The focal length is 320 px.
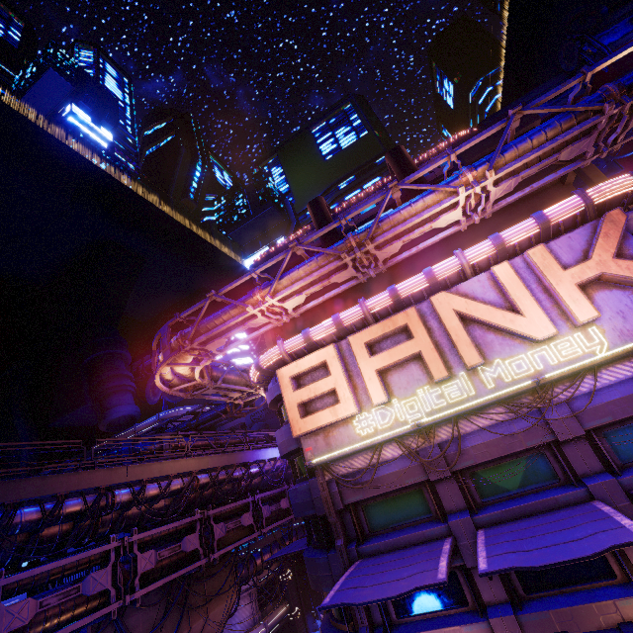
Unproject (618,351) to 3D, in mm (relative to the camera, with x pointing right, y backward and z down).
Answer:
(10099, -10578, 1174)

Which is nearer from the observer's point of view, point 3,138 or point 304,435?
point 304,435

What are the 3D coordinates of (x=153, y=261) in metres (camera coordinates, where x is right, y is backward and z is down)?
(-36.18, -70.38, -12.21)

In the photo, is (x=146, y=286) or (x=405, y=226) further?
(x=146, y=286)

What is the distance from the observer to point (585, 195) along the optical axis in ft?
43.0

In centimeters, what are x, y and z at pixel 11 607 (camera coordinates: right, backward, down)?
(-1031, -1070, 984)

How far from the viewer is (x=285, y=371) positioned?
15.7 metres

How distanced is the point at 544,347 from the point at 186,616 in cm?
2414

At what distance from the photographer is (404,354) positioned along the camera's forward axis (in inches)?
531

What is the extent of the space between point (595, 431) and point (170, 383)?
21565mm

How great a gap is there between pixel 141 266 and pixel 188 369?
58.8 metres

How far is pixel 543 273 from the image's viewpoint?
12117 millimetres

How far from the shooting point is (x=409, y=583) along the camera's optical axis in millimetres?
9297

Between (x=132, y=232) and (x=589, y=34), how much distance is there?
8025 cm

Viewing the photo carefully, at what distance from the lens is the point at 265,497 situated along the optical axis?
80.9 feet

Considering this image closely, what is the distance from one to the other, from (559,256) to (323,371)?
11013mm

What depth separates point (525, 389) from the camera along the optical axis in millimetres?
11891

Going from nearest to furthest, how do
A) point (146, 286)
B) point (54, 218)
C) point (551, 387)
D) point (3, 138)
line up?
point (551, 387)
point (3, 138)
point (54, 218)
point (146, 286)

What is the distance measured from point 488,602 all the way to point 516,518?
130 inches

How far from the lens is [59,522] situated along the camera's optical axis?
1232 cm

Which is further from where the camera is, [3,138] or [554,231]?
[3,138]

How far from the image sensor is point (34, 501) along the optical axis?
1205 centimetres

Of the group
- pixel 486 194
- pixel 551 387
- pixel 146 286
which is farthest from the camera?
pixel 146 286
